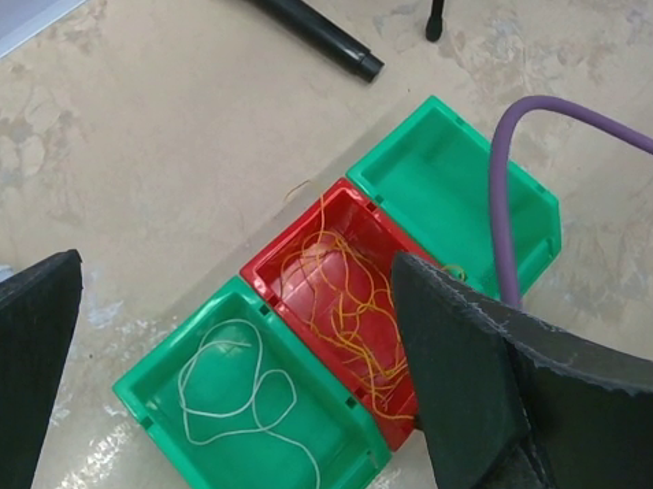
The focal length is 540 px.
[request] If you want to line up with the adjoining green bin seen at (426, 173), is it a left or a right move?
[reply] Right
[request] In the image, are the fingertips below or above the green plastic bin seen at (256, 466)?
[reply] Above
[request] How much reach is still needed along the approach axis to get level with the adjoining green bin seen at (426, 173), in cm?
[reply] 27.9 cm
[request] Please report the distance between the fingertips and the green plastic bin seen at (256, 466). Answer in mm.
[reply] 342 mm
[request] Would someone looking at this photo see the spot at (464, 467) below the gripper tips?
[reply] Yes
